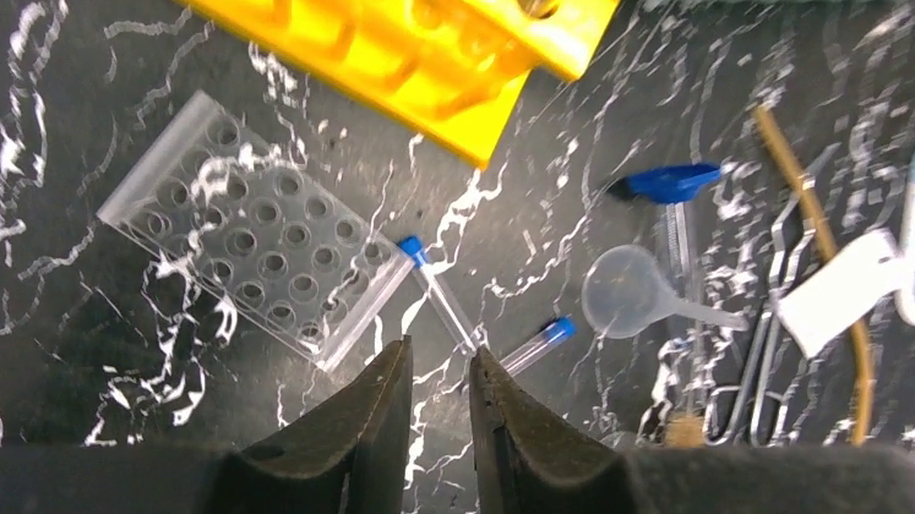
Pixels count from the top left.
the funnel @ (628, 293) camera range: 36cm.
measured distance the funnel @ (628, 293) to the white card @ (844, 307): 19cm.
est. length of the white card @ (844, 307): 10cm.
